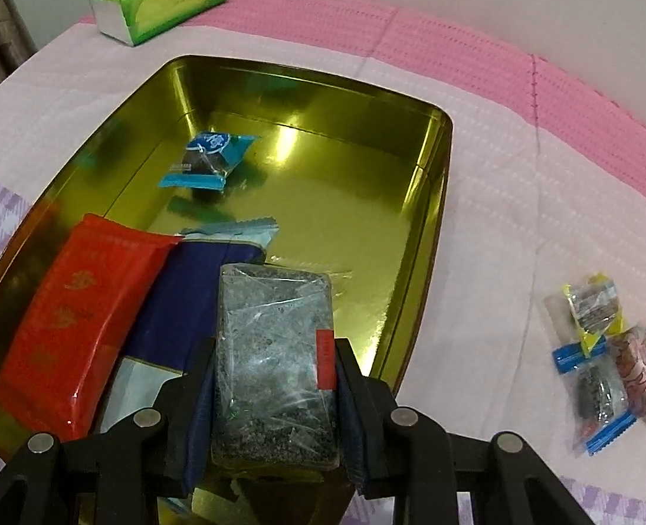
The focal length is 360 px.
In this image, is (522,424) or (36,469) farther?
(522,424)

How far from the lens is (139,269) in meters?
0.137

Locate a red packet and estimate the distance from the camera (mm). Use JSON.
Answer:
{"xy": [82, 327], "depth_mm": 122}

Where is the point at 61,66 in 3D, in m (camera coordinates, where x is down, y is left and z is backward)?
(-0.218, 0.277, -0.278)

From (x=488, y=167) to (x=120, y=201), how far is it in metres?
0.234

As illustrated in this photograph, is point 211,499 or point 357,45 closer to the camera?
point 211,499

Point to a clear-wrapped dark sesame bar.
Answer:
(274, 363)

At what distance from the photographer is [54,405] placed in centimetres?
10.4

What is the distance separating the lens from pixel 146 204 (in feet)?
0.619

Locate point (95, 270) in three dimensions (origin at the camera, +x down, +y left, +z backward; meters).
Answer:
(0.004, 0.097, -0.135)

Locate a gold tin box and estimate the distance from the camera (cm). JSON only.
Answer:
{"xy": [401, 233], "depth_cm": 18.9}

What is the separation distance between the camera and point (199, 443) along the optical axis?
76 mm

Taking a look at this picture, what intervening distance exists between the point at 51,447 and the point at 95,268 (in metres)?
0.098

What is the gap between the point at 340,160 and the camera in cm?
21.0

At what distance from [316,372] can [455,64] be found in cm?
30.3

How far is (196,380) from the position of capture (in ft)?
0.292

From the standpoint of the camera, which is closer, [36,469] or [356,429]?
[36,469]

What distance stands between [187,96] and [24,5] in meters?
0.856

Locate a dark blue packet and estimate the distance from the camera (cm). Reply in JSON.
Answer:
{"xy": [171, 315], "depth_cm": 13.7}

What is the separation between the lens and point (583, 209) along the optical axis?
0.212 m

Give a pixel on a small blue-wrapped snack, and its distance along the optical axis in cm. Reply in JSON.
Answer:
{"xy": [209, 159], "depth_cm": 18.1}

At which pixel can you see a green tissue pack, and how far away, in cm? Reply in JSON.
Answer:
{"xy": [159, 0], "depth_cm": 26.9}

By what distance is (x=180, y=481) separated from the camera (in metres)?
0.060
